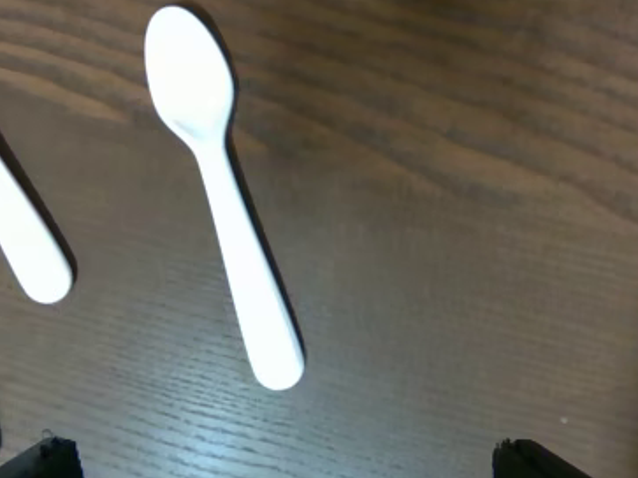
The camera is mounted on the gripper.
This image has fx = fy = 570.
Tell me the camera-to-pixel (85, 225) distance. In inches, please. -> 9.4 inches.
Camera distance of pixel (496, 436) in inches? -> 9.7 inches.
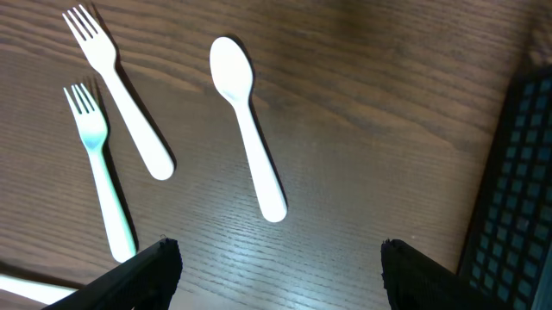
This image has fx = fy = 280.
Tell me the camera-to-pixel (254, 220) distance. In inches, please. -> 9.8 inches.
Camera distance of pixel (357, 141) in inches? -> 9.5 inches.
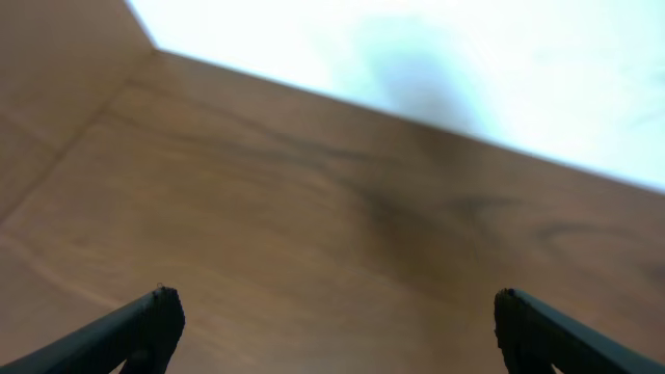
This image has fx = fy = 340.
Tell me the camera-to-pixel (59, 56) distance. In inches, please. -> 16.6 inches.
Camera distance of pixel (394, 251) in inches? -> 14.5 inches.
